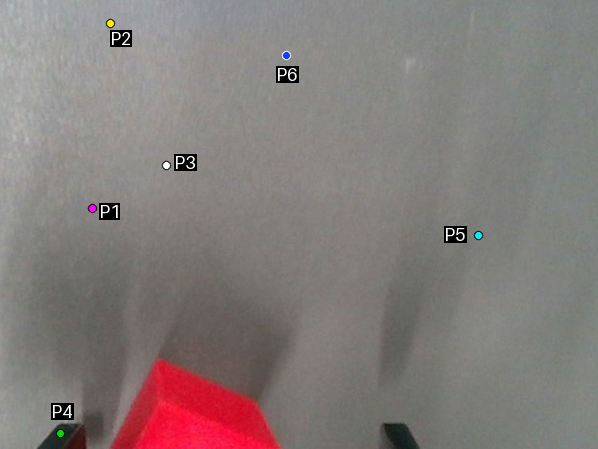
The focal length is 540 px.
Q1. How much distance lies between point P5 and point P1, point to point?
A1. Approximately 120mm.

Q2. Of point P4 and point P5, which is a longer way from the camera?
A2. Point P5.

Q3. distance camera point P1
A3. Approximately 147mm.

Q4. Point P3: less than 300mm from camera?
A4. Yes.

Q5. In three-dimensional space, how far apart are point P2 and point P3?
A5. Approximately 41mm.

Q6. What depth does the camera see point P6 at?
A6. Approximately 160mm.

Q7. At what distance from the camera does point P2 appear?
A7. Approximately 147mm.

